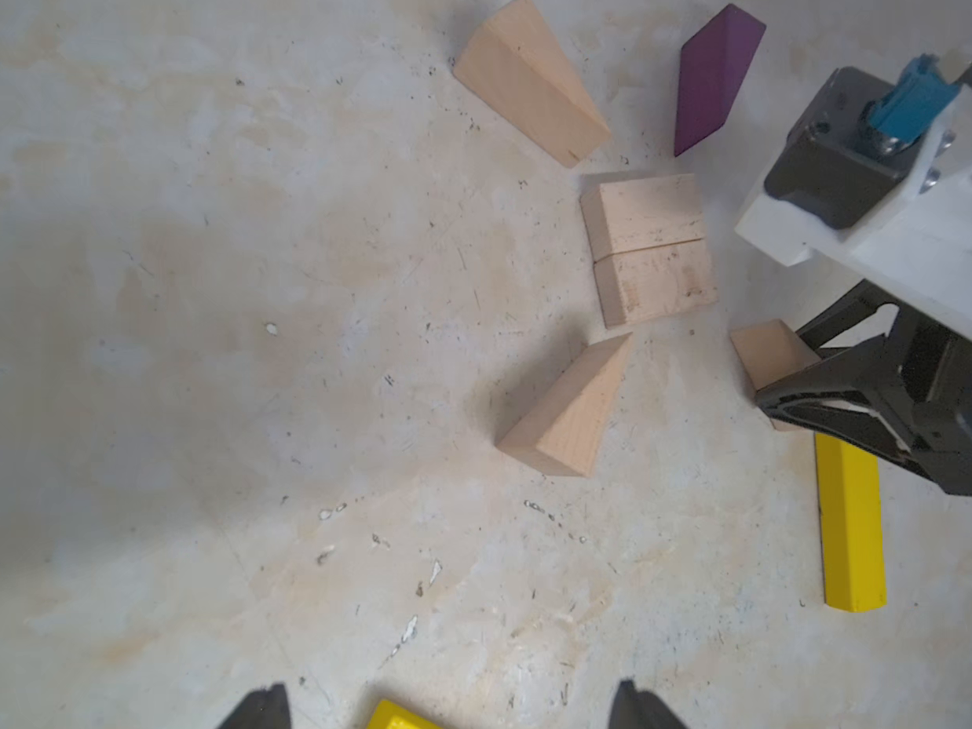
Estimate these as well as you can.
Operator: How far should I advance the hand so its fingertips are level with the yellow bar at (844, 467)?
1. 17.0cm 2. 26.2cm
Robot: 1
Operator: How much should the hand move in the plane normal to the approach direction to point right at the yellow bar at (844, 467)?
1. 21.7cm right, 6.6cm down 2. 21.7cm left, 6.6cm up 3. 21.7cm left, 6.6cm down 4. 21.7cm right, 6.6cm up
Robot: 1
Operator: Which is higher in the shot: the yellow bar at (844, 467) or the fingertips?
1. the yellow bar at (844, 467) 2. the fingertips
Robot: 1
